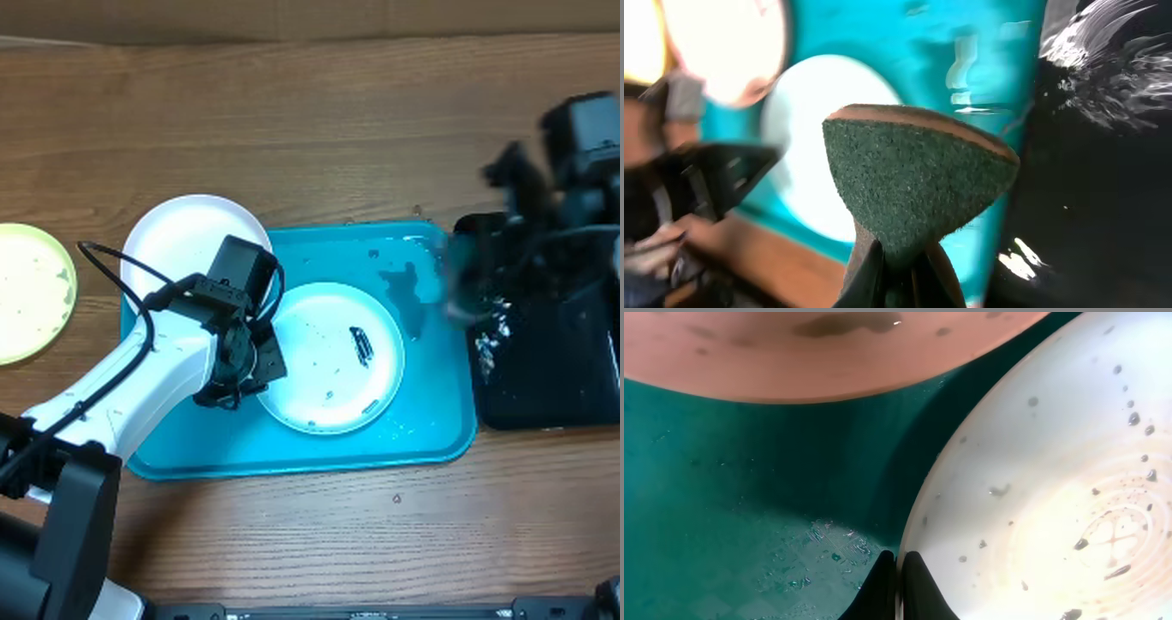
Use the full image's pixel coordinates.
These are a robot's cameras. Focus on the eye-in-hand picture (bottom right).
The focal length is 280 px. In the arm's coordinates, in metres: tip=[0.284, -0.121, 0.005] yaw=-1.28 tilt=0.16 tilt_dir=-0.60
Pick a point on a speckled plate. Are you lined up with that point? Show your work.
Speckled plate: pixel (1035, 484)
Going straight down, the gripper lands at: (892, 546)
Error right in the image ~ 0.050 m
Error up in the image ~ 0.026 m
Image right, in the arm's axes = (cos(yaw), sin(yaw)) = (cos(-1.28), sin(-1.28)) = (0.287, -0.958)
Image up, in the arm's axes = (-sin(yaw), cos(yaw)) = (0.958, 0.287)
Move = error right * image right + error up * image up = 0.050 * (0.287, -0.958) + 0.026 * (0.958, 0.287) = (0.039, -0.040) m
New position = tip + move = (0.284, -0.121) + (0.039, -0.040) = (0.323, -0.161) m
Distance to move = sqrt(0.039**2 + (-0.040)**2) = 0.056 m
Lined up (within 0.02 m)? 0.056 >= 0.02, so no
